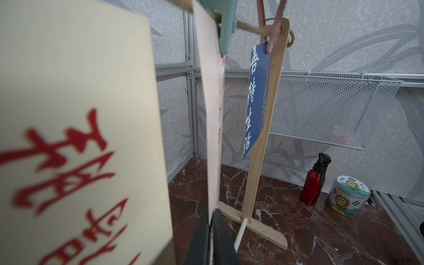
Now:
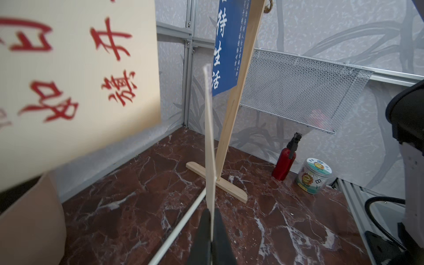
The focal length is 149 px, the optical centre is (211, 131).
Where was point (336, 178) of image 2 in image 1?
[371, 191]
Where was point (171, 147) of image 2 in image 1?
[187, 184]
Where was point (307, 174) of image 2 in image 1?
[341, 196]
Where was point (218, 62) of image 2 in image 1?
[249, 125]
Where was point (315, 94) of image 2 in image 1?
[332, 108]
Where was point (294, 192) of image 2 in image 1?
[331, 219]
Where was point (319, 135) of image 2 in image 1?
[343, 148]
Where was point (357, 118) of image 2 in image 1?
[384, 126]
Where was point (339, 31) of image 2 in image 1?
[348, 42]
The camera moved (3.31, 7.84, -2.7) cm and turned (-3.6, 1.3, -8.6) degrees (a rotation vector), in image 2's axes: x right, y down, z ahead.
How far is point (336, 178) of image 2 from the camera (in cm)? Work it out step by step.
In image 1: (371, 191)
Lens distortion: small, but non-square pixels can throw off triangulation
Depth by eye ≈ 61.1 cm
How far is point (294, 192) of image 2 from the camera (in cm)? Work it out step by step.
In image 1: (331, 219)
Lens distortion: small, but non-square pixels can throw off triangulation
Depth by eye ≈ 50.6 cm
